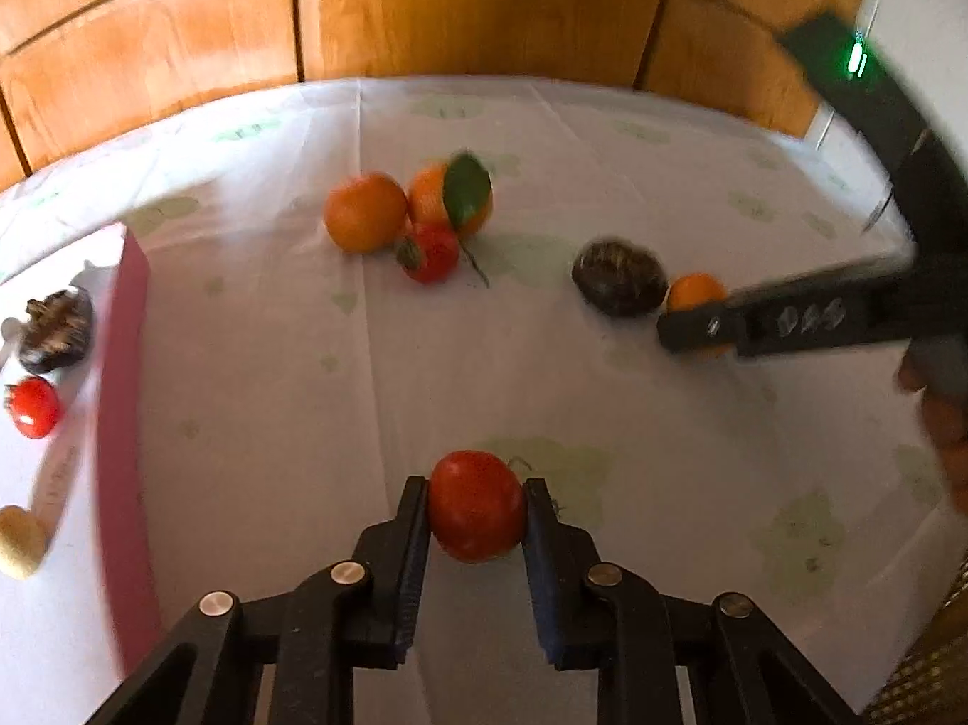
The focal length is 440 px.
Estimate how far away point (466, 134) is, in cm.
28.6
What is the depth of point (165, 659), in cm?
4.7
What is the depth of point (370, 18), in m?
0.309
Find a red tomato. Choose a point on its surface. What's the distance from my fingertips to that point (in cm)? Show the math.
Where the fingertips would meet: pixel (472, 488), depth ≈ 13.1 cm
Red tomato: pixel (478, 512), depth ≈ 10.1 cm
Forward = object depth - fingertip depth = 10.1 - 13.1 = -3.0 cm
Right of the fingertips ≈ 0.1 cm
Down from the fingertips ≈ -0.2 cm
Straight-line distance = sqrt(forward^2 + right^2 + down^2) = sqrt((-3.0)^2 + 0.1^2 + (-0.2)^2) = 3.0 cm
